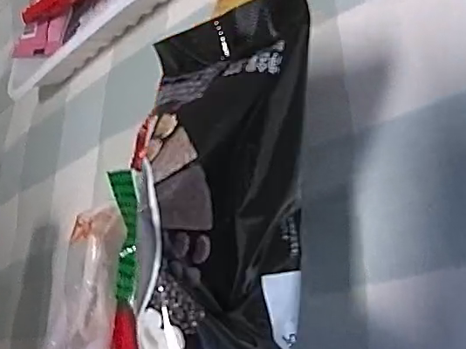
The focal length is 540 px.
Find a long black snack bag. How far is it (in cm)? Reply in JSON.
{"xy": [222, 132], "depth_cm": 11.8}
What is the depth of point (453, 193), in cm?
14.6
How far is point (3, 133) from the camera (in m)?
0.443
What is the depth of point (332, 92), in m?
0.189
